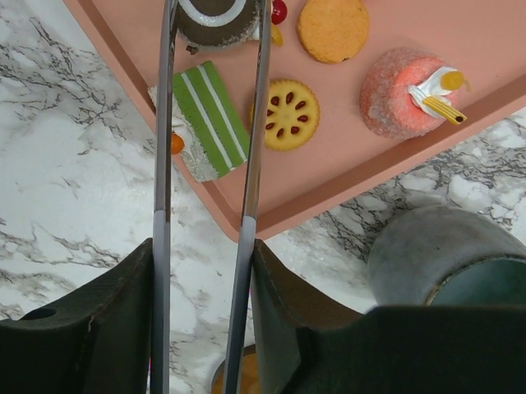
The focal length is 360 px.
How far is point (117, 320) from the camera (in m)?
0.077
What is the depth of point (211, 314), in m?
0.309
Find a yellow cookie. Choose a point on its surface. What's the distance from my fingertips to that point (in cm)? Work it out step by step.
Where the fingertips would meet: at (204, 246), depth ~ 14.9 cm
Yellow cookie: at (333, 20), depth ~ 21.3 cm
Forward = object depth - fingertip depth = 21.3 - 14.9 = 6.4 cm
Right of the fingertips ~ 7.4 cm
Down from the fingertips ~ -12.8 cm
Total distance = sqrt(forward**2 + right**2 + down**2) = sqrt(6.4**2 + 7.4**2 + (-12.8)**2) = 16.1 cm
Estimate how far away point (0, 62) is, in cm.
24.7
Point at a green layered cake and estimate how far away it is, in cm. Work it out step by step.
Pixel: (209, 131)
Opposite edges: (177, 74), (225, 174)
Size in pixels = sqrt((225 - 177)**2 + (174 - 74)**2) = 111 px
Physical size ~ 6.3 cm
Depth = focal length * physical size / size in pixels = 360 * 6.3 / 111 = 20.4 cm
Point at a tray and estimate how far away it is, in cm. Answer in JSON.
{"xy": [502, 40], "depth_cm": 22.4}
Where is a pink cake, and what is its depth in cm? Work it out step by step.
Pixel: (396, 119)
Opposite edges: (400, 138), (405, 48)
Size in pixels = sqrt((405 - 400)**2 + (138 - 48)**2) = 90 px
Physical size ~ 5.4 cm
Depth = focal length * physical size / size in pixels = 360 * 5.4 / 90 = 21.6 cm
